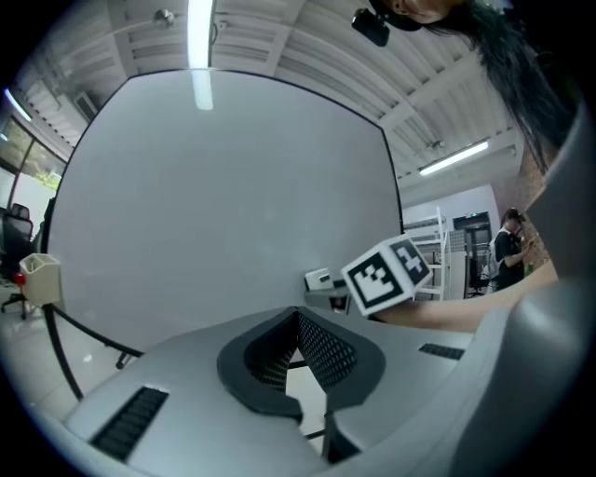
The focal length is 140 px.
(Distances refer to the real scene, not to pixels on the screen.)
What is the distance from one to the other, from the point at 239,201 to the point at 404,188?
4.218 meters

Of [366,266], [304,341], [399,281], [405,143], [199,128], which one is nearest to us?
[304,341]

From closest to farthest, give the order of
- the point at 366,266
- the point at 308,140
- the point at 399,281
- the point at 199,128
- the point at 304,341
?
the point at 304,341
the point at 399,281
the point at 366,266
the point at 199,128
the point at 308,140

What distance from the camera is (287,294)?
11.28 inches

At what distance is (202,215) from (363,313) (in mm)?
307

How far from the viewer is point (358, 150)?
430 millimetres

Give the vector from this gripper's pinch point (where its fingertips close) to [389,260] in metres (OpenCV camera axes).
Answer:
(0.084, -0.031, 0.015)

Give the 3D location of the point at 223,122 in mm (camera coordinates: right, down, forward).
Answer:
(-187, -289, 269)

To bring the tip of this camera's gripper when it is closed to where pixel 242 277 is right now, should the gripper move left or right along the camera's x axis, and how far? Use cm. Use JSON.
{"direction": "left", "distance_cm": 11.5}

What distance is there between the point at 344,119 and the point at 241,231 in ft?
1.809

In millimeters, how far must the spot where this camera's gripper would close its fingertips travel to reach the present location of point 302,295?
203

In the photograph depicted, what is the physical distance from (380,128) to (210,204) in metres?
0.805

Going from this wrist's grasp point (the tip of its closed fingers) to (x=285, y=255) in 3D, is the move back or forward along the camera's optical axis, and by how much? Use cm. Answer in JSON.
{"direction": "forward", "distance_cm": 18.4}

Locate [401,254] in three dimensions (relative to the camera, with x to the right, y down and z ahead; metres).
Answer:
(0.109, 0.018, 0.127)

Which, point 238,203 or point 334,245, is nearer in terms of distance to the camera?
point 238,203

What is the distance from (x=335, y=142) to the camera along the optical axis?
1.287ft

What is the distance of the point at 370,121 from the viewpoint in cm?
50.5

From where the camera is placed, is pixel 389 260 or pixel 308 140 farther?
pixel 308 140

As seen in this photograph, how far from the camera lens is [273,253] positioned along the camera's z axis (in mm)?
285

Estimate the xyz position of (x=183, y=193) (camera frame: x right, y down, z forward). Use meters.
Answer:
(-0.228, -0.089, 0.229)

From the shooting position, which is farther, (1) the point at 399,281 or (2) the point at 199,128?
(2) the point at 199,128

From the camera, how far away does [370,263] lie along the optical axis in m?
0.142

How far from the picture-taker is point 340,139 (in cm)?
40.3

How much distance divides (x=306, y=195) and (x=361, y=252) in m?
0.221

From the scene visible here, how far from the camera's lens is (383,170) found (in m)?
0.471

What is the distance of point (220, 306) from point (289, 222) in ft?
0.729

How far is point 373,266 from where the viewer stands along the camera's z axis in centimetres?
13.8
